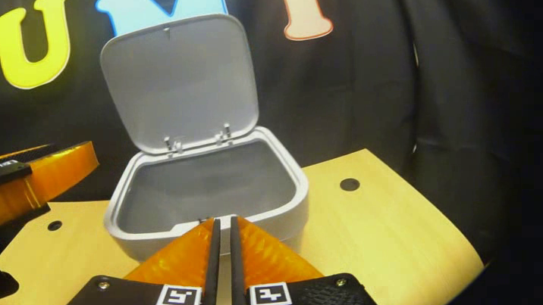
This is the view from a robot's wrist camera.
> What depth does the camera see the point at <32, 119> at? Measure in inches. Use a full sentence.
The depth of the point at <32, 119> is 17.6 inches.
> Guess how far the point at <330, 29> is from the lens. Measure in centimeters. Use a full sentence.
The depth of the point at <330, 29> is 61.4 centimeters.
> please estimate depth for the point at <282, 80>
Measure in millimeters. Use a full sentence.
The point at <282, 80> has a depth from the camera of 638 millimeters.
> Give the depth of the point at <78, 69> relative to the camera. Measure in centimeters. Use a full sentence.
The point at <78, 69> is at a depth of 44.6 centimeters.
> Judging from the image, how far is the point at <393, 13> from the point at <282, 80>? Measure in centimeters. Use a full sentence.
A straight line from the point at <393, 13> to the point at <282, 80> would be 51.9 centimeters long.
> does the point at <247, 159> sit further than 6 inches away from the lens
yes
